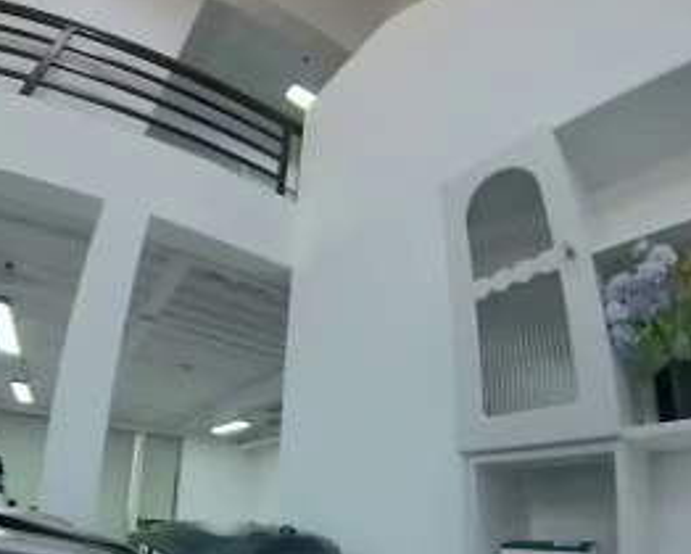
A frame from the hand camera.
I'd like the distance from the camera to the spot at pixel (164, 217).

72.5 in

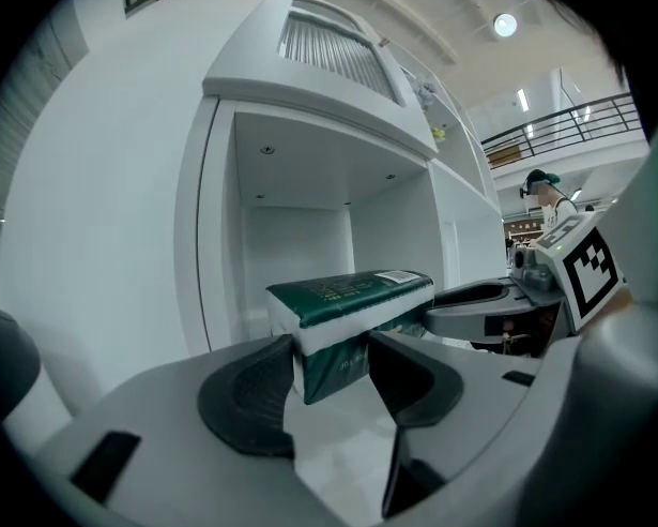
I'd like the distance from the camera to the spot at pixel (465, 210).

18.5 in

